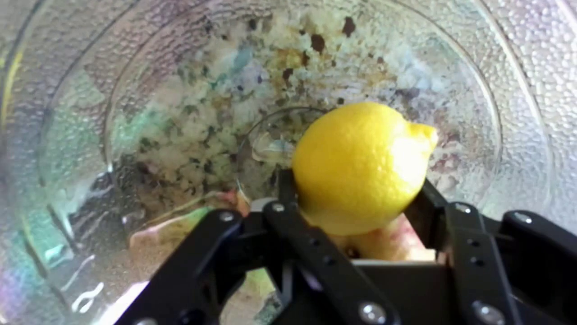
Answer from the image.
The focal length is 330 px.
Query: Give a pixel on the yellow lemon, and its distance along the optical axis in m.
Result: (360,162), 0.138 m
